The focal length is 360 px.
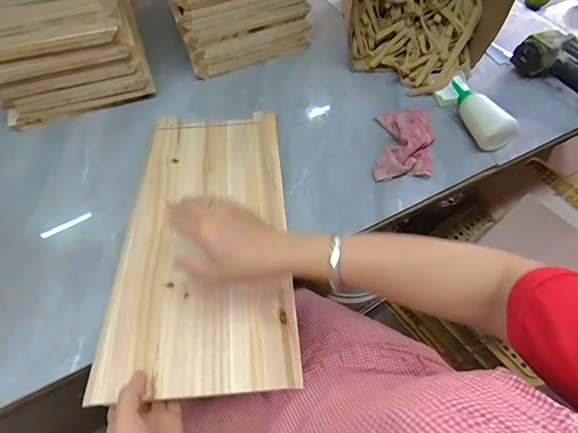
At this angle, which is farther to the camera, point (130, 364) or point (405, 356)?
point (405, 356)

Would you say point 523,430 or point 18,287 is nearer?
point 523,430

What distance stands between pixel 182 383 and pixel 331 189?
1.159 feet

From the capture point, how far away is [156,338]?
17.50 inches

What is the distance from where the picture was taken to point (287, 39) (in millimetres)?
739

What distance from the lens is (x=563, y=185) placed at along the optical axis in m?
1.010

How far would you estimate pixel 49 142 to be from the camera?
2.153 ft

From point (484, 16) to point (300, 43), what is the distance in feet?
1.162

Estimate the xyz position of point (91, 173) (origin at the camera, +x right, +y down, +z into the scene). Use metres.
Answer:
(-0.336, -0.073, 0.616)

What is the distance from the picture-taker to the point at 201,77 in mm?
729

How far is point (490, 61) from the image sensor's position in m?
0.732

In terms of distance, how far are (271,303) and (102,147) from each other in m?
0.429

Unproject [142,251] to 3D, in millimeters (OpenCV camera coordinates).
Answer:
(-204, 49, 504)

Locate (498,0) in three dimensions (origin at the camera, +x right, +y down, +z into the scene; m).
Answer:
(0.376, -0.386, 0.645)

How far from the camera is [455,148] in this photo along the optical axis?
2.069 ft

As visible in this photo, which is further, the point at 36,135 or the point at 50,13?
the point at 36,135

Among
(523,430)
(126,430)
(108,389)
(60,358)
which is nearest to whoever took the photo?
(523,430)

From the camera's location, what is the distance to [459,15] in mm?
679

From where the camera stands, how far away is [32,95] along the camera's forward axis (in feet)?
2.051

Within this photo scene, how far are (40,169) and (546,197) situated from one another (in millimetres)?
1158

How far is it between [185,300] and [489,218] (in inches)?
33.23

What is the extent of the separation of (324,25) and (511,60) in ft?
1.298

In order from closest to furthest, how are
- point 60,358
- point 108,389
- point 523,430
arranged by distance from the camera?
point 523,430 → point 108,389 → point 60,358
